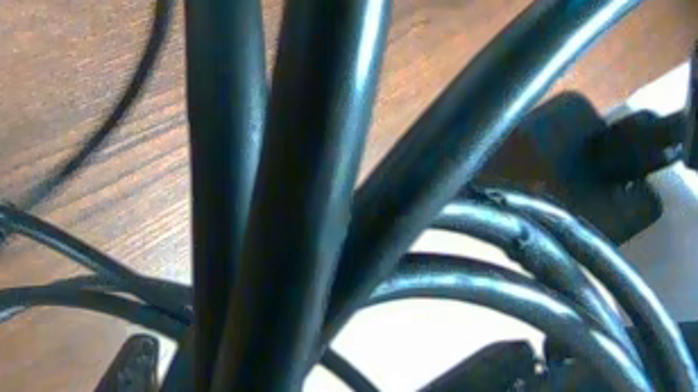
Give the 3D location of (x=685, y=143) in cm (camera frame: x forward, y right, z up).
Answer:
(20.6, 8.5, 1.4)

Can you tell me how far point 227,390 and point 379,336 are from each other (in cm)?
35.2

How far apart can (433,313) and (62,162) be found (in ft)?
0.764

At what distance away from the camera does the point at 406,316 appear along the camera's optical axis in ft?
1.406

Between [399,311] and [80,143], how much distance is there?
0.663 ft

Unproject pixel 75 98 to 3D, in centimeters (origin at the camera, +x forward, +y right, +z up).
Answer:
(31.4, -12.2, 4.3)

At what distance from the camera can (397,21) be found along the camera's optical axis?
1.551ft

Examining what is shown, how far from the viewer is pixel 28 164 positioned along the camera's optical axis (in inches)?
11.58

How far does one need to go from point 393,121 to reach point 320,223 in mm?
396

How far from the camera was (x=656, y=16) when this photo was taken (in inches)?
28.50

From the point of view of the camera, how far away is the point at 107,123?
322 mm

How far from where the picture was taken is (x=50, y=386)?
0.940ft

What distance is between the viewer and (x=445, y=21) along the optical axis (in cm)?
50.5

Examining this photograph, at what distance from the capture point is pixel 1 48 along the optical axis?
0.961ft

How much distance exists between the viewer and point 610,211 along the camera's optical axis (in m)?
0.210

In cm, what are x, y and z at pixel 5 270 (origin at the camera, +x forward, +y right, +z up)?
(28.1, -13.7, -3.1)

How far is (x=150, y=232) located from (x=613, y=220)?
197mm
